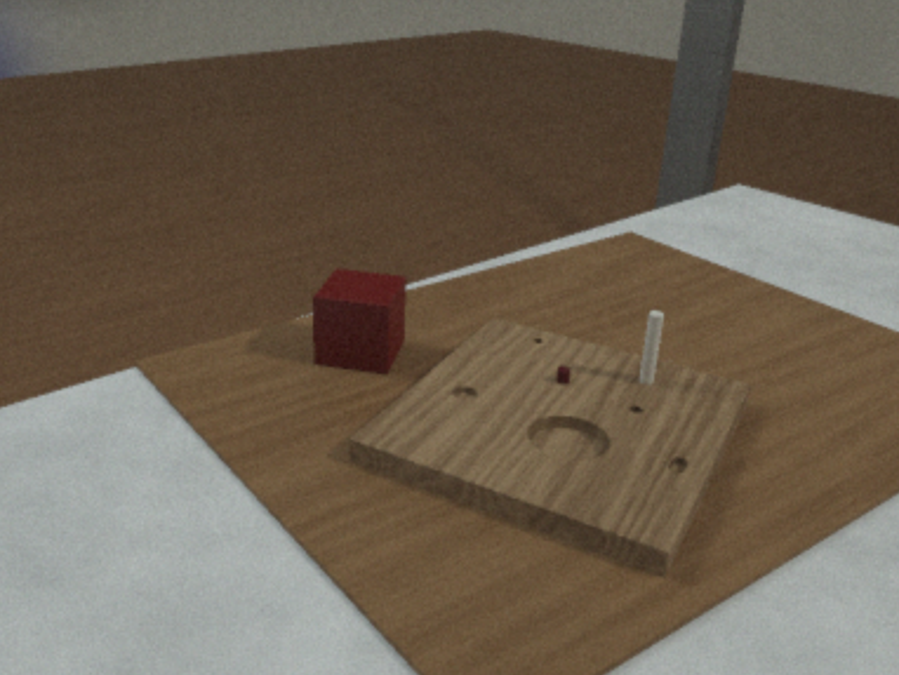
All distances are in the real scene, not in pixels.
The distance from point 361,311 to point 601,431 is 128 millimetres.
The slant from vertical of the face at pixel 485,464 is 90°.
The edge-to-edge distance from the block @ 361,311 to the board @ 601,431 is 25 millimetres.
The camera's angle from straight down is 64°.
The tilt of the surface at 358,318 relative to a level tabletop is 90°.
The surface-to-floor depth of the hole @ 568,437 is 6 millimetres.
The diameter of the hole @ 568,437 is 35 millimetres.
